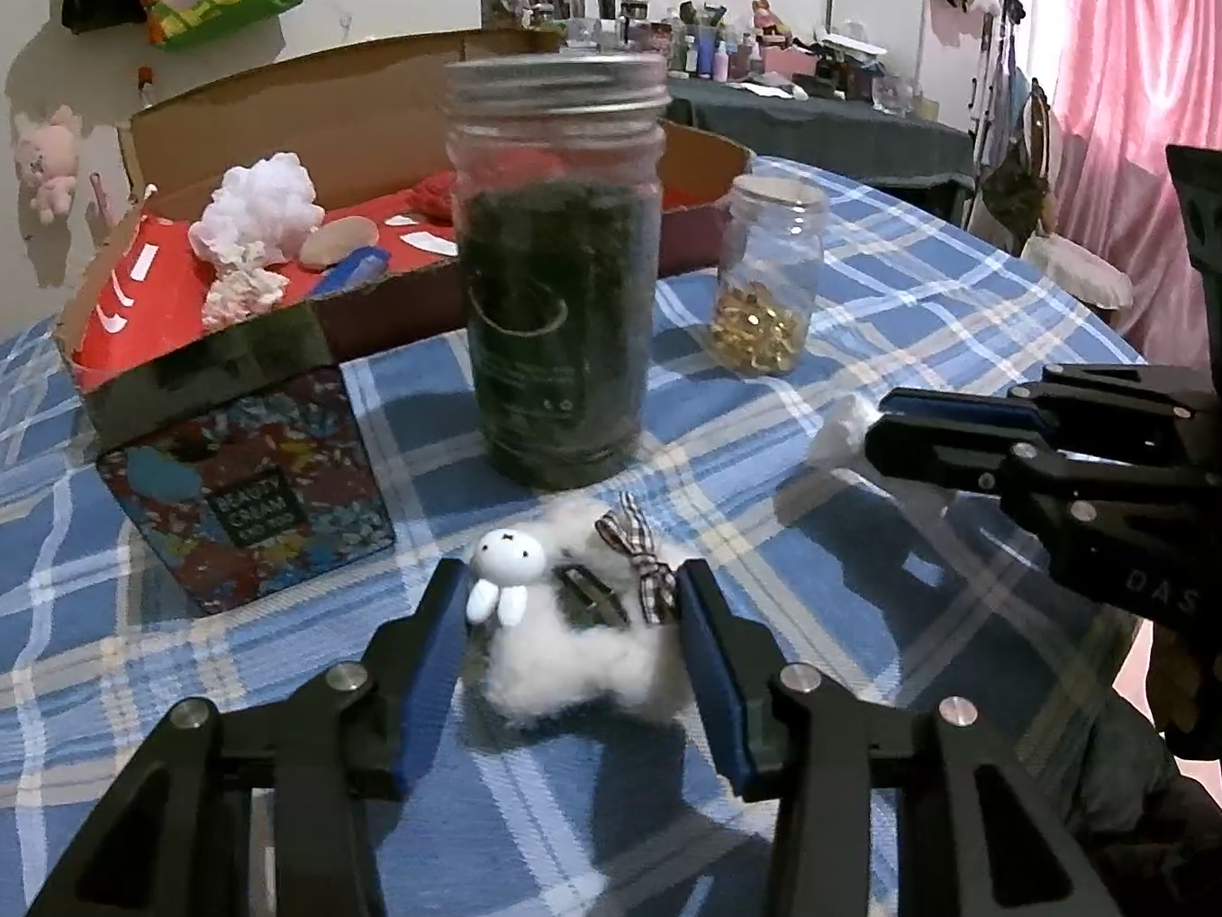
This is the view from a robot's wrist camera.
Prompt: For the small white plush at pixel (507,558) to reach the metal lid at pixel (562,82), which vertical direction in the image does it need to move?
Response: up

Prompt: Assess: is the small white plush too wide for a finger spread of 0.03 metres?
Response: no

